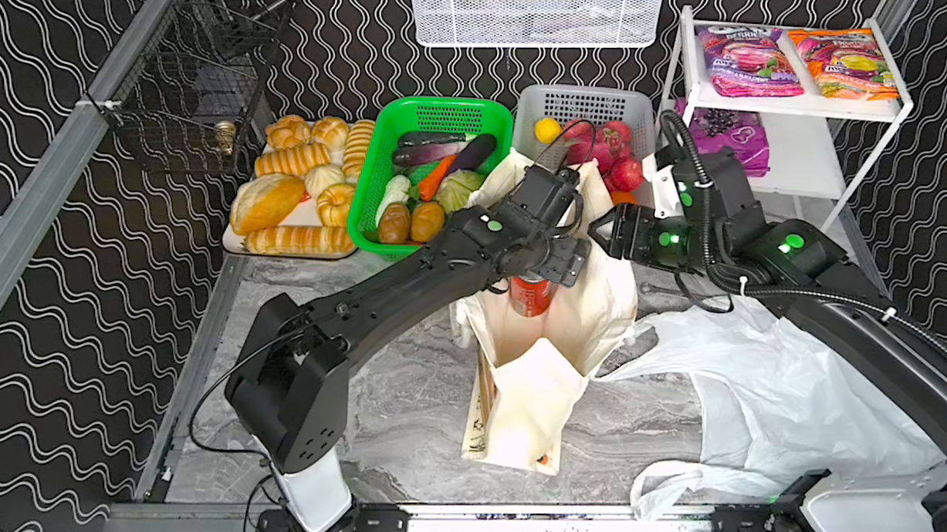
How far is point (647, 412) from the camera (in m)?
0.871
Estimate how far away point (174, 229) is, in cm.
92.6
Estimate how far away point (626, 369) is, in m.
0.894
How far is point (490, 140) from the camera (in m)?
1.174
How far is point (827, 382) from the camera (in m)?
0.859
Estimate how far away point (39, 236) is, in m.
0.615
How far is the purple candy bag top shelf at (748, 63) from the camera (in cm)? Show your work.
Physical size: about 12.0 cm
Opposite edges: (705, 63), (792, 63)
Size in pixels = 792 - 705 = 87 px
Focal length: about 580 px
Distance = focal length * physical size / size in pixels = 580 * 12.0 / 87 = 80.0 cm
